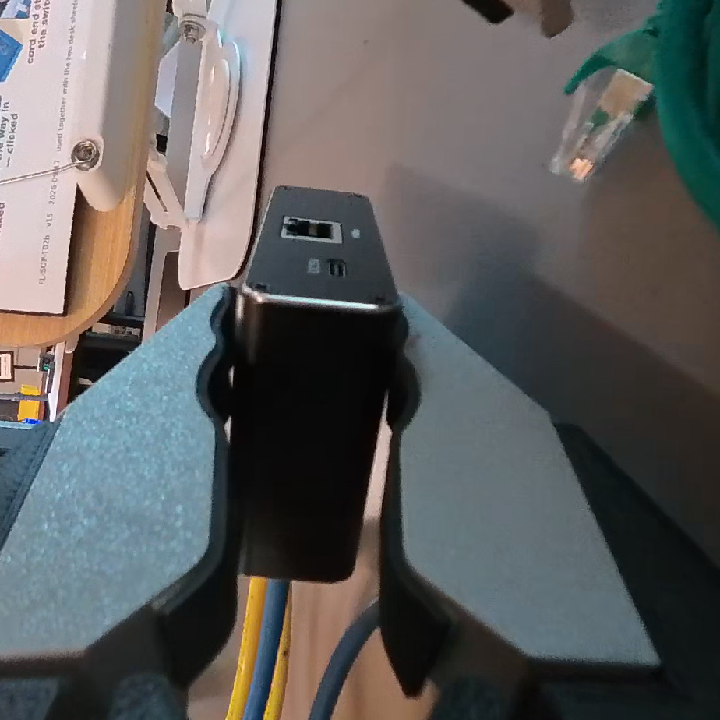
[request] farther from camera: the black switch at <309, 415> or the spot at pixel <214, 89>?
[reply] spot at pixel <214, 89>
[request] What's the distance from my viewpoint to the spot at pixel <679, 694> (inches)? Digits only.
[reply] 2.5
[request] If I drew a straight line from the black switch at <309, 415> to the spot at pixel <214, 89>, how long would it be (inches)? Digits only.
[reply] 13.8
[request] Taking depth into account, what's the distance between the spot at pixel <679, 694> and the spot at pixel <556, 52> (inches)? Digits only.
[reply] 5.5
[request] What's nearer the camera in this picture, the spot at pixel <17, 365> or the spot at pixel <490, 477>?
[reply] spot at pixel <490, 477>
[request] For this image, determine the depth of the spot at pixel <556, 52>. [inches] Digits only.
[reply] 6.0
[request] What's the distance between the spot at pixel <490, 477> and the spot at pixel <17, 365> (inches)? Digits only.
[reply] 208.6
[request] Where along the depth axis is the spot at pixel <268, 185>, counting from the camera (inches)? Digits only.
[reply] 12.8
